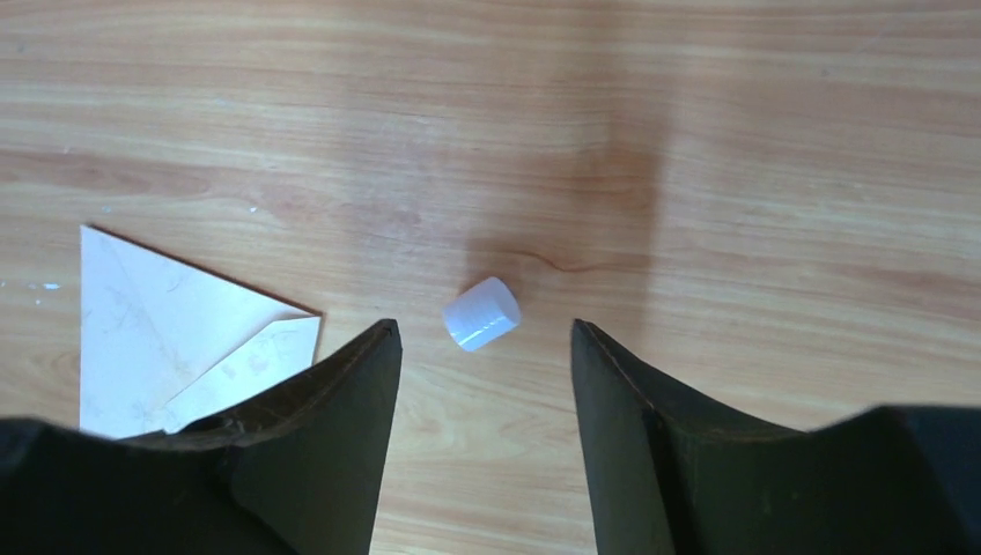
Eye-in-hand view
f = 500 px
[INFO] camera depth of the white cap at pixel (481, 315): 0.174 meters
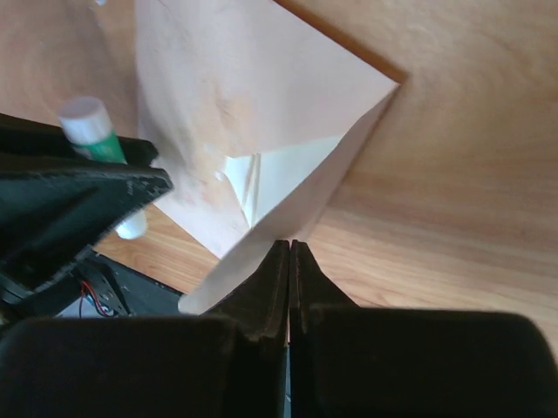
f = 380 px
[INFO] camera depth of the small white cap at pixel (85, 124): 0.156 meters
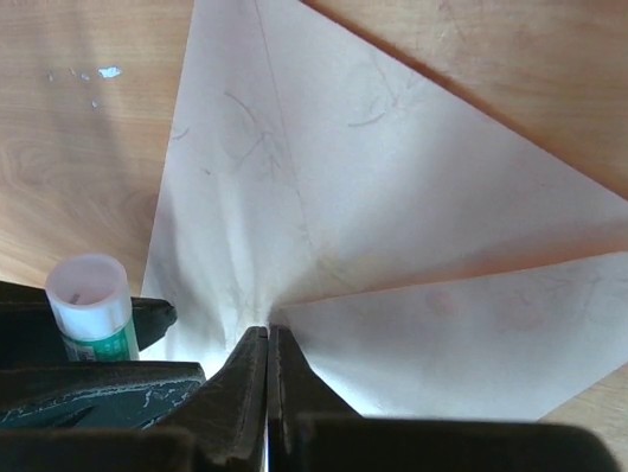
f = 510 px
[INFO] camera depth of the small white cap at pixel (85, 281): 0.127 meters
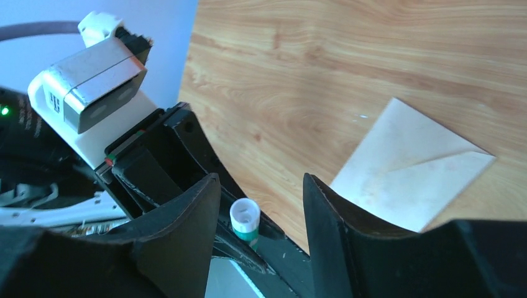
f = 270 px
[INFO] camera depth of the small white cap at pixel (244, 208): 0.178 meters
